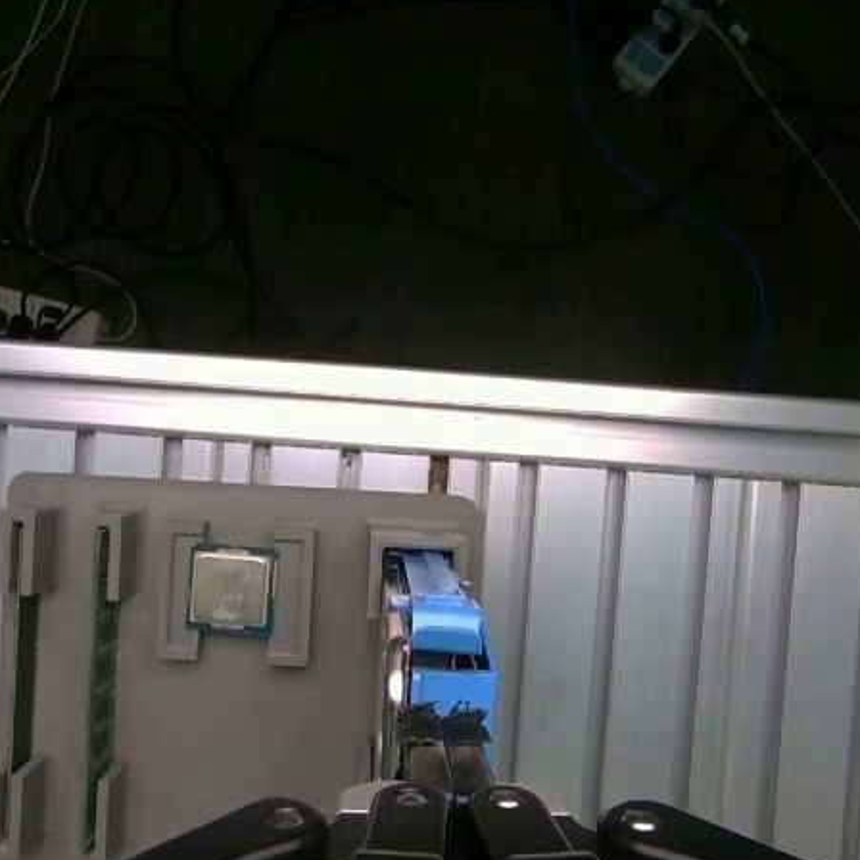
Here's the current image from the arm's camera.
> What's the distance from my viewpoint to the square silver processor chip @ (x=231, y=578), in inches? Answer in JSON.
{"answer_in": 12.5}
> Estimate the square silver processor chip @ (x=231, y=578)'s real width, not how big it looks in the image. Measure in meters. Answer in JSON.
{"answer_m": 0.035}
